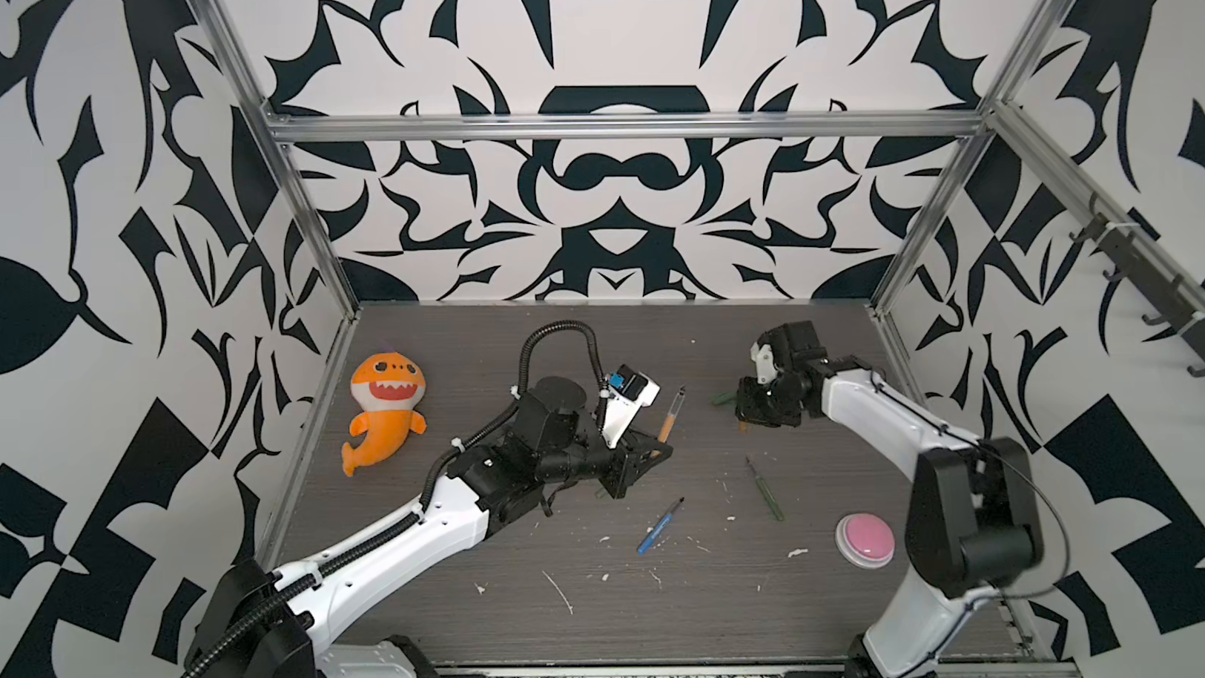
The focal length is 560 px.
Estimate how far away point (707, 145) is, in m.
1.014
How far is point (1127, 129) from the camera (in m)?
0.720
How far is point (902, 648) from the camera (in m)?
0.601
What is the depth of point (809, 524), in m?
0.924
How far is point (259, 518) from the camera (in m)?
0.952
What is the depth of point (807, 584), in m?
0.860
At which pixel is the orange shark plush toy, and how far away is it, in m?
(388, 389), 0.989 m
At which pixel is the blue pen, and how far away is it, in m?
(653, 536), 0.900 m
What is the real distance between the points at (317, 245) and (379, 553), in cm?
86.1
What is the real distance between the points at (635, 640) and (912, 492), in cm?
46.1
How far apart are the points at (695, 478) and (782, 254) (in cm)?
53.8
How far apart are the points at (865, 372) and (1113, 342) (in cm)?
36.8
